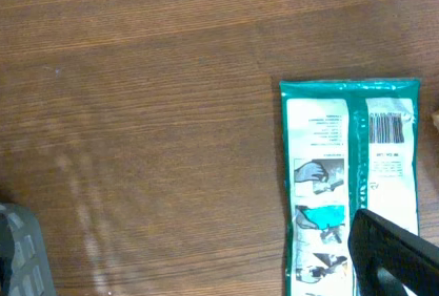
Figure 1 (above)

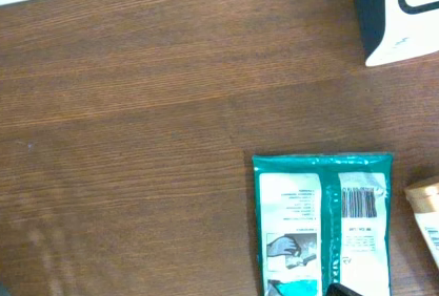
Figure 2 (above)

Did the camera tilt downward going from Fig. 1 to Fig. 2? no
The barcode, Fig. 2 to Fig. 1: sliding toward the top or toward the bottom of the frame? toward the top
